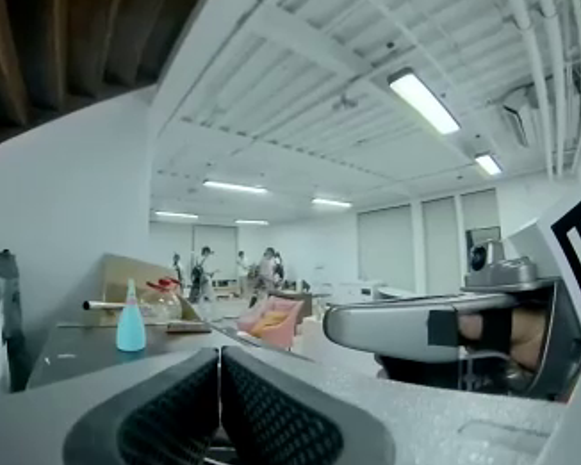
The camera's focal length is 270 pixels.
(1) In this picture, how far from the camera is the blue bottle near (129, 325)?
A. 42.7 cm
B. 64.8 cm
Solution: B
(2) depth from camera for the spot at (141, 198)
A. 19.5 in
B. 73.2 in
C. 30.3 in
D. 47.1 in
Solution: B
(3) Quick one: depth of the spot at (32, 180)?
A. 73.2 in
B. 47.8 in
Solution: B
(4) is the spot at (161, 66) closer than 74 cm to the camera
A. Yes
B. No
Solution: B
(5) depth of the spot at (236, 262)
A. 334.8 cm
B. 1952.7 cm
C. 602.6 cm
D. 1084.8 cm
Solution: C
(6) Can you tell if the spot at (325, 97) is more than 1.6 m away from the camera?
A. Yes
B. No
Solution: A
